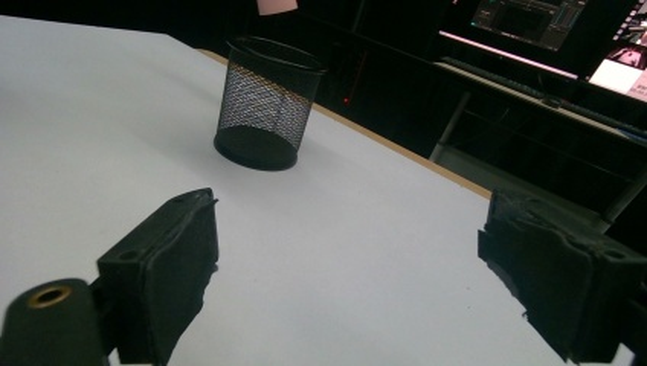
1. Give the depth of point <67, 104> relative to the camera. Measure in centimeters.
29.5 centimeters
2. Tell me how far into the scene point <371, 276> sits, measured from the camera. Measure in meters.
0.221 meters
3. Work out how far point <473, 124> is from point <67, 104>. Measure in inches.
66.9 inches
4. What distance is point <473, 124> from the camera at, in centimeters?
166.1 centimeters
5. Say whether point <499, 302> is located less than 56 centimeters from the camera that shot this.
yes
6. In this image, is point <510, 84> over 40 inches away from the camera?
yes
